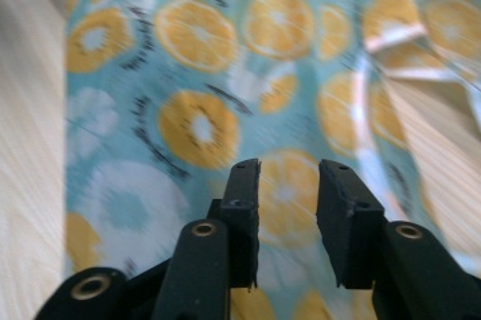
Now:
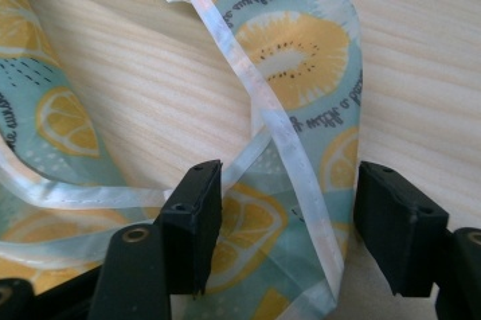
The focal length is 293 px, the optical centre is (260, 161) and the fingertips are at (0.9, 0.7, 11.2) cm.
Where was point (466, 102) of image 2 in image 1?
out of view
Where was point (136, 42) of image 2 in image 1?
[434, 142]
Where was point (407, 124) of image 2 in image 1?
out of view
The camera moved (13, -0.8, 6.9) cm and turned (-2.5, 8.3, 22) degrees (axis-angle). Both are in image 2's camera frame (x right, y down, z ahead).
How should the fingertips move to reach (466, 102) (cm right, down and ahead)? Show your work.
In image 1: out of view, so can't triangulate
Depth ≈ 12.4 cm
Right of the camera = (x - centre x) * depth / focal length = (466 - 260) * 12.4 / 293 = 8.7 cm
Down from the camera = (y - centre y) * depth / focal length = (102 - 161) * 12.4 / 293 = -2.5 cm
From the fingertips = (right, down, depth) - fingertips = (8.7, -2.5, 12.4) - (0.9, 0.7, 11.2) = (7.8, -3.2, 1.2) cm
Between the fingers? no
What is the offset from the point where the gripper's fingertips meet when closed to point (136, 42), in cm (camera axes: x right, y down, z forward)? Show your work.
In image 1: (434, 142)
Lens distortion: small
With the camera's turn undone = (434, 142) rotated by (2.5, -8.3, -22) degrees = (362, 79)
Shift in x = 362 - 136 = 226 px
Pixels from centre = 362 - 260 = 102 px
Depth = (focal length * move right - pixels from centre * move ahead) / shift = (293 * 13 - 102 * 6.9) / 226 = (3809 - 703.8) / 226 = 3105.2 / 226 = 13.7 cm
Right of the camera = (x - centre x) * depth / focal length = (136 - 260) * 13.7 / 293 = -5.8 cm
Down from the camera = (y - centre y) * depth / focal length = (42 - 161) * 13.7 / 293 = -5.6 cm
From the fingertips = (right, down, depth) - fingertips = (-5.8, -5.6, 13.7) - (0.9, 0.7, 11.2) = (-6.7, -6.3, 2.5) cm
Between the fingers? no
